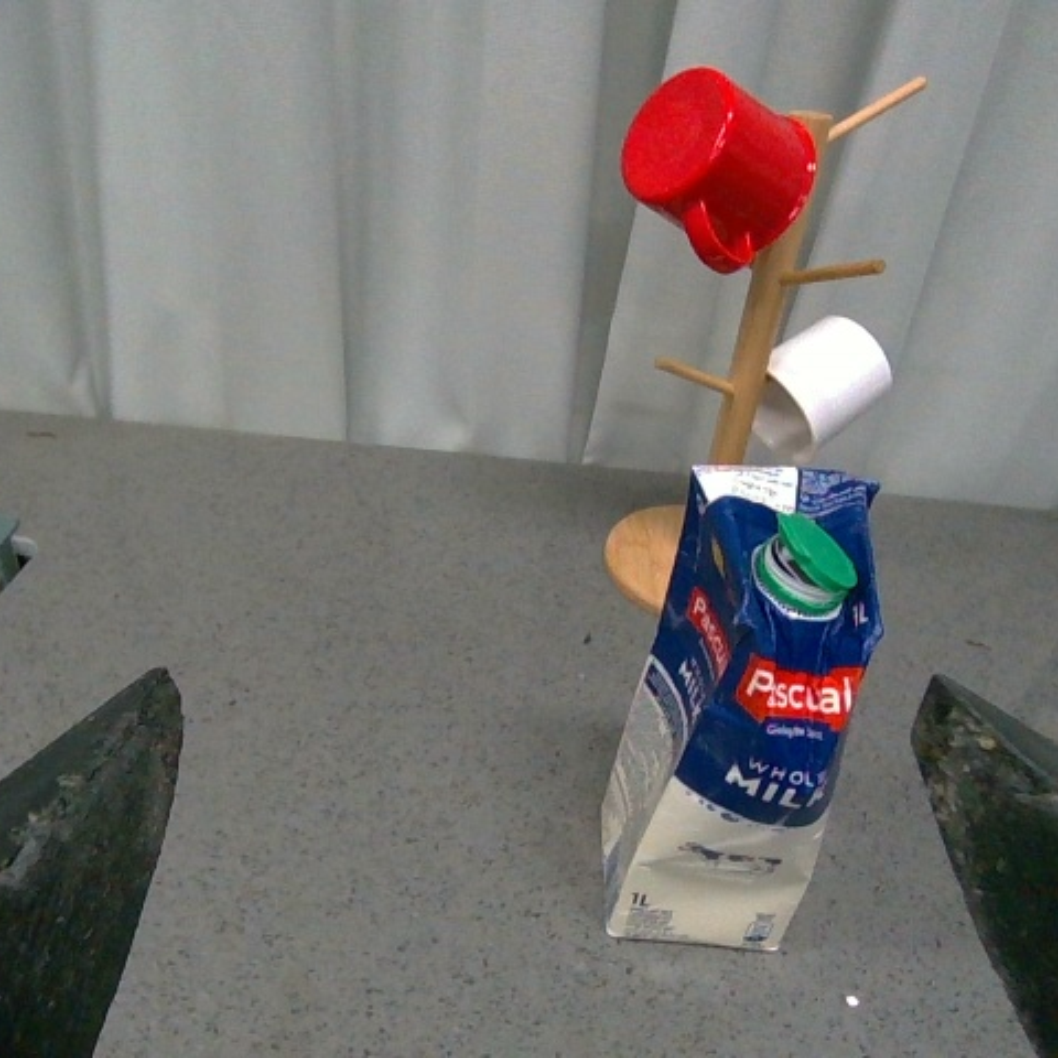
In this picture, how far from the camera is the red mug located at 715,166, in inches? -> Roughly 16 in.
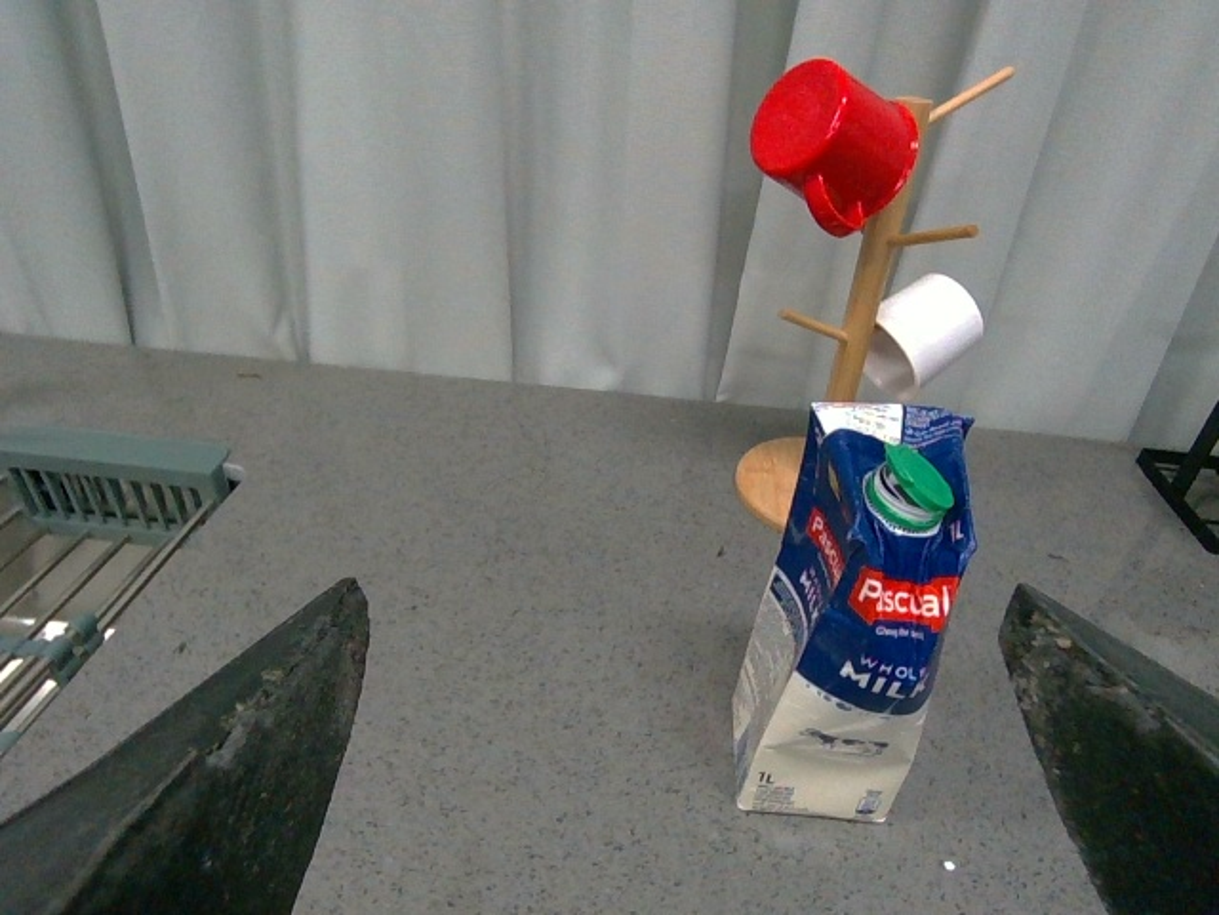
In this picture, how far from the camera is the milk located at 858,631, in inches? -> Roughly 11 in.
